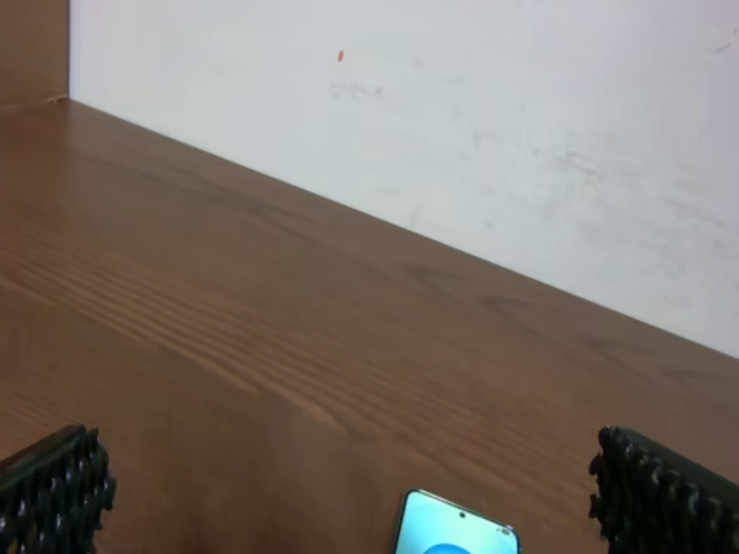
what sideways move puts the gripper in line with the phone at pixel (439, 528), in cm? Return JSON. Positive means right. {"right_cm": 4.4}
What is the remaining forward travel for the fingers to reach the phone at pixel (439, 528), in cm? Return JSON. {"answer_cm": 11.4}
